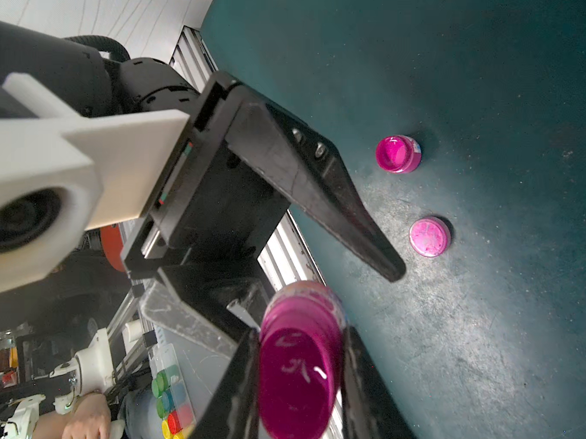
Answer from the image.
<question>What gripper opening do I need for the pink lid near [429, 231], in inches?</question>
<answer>about 1.4 in</answer>
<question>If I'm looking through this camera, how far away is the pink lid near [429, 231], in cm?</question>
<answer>about 26.3 cm</answer>
